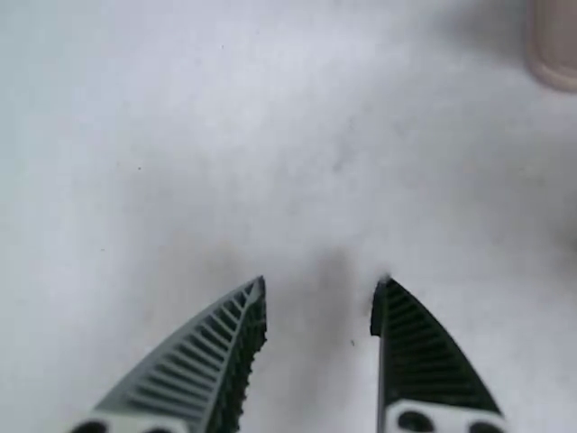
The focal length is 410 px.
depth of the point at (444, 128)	14.2 centimeters
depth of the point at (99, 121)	19.5 centimeters
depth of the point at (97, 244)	17.8 centimeters
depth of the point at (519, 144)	13.3 centimeters
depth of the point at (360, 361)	13.3 centimeters
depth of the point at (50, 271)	18.3 centimeters
